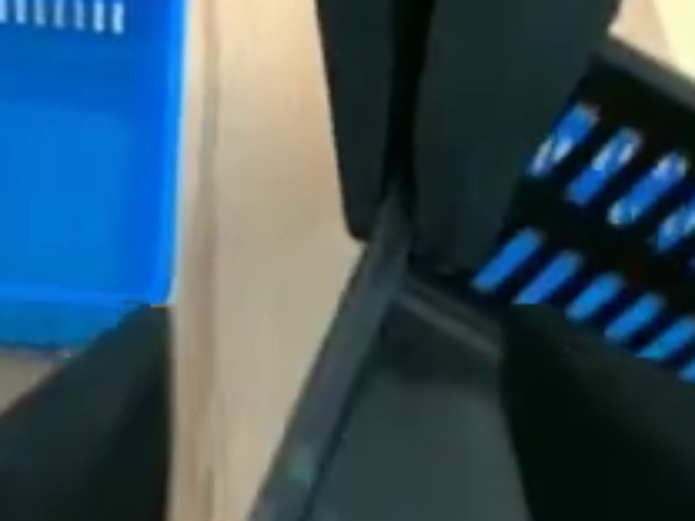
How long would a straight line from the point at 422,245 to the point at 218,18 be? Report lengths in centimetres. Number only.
30.9

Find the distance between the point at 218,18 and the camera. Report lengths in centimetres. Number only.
40.0

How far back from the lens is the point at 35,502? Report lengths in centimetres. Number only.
6.5

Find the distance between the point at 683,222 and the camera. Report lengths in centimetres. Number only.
14.7

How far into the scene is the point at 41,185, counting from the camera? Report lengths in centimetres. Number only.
34.7

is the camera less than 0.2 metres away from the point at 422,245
Yes

